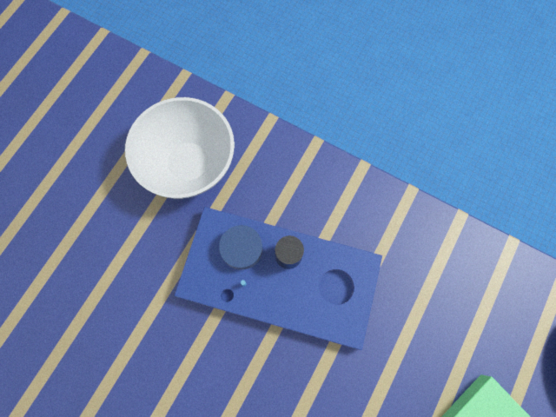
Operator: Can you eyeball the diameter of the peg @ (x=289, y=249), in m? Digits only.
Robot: 0.026
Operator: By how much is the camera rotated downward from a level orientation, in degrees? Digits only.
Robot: 74
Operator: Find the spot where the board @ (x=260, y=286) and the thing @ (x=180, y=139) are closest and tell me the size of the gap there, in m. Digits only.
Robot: 0.015
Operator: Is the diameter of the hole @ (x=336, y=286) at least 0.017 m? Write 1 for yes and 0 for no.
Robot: 1
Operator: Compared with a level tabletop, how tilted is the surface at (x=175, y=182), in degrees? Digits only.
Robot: 43
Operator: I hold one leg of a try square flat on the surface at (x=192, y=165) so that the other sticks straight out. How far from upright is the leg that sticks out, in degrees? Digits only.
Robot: 0
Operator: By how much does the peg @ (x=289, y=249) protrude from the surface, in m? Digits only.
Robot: 0.031
